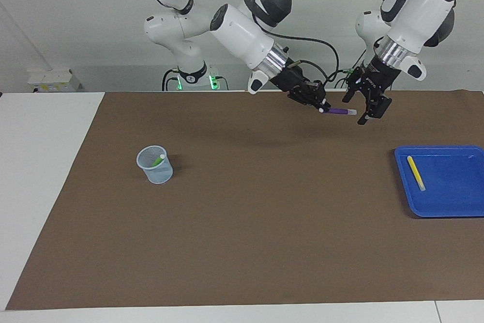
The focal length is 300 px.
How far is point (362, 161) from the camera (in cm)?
104.8
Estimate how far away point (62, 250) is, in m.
0.855
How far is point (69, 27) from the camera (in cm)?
164.7
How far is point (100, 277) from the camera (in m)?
0.813
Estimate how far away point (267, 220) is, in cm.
91.8
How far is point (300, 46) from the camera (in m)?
1.822
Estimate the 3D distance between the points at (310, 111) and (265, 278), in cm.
64.0
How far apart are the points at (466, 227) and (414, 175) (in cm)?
21.6
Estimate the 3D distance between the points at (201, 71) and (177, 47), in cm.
15.5
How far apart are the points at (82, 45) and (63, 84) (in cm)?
30.4
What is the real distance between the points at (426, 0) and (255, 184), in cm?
68.9
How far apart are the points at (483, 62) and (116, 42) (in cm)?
231.5
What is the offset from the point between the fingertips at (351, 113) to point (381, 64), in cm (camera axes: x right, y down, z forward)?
4.2, -9.9, -12.2
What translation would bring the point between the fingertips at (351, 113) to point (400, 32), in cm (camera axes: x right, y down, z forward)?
7.0, -15.5, -17.0
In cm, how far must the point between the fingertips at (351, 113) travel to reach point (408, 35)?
24.4
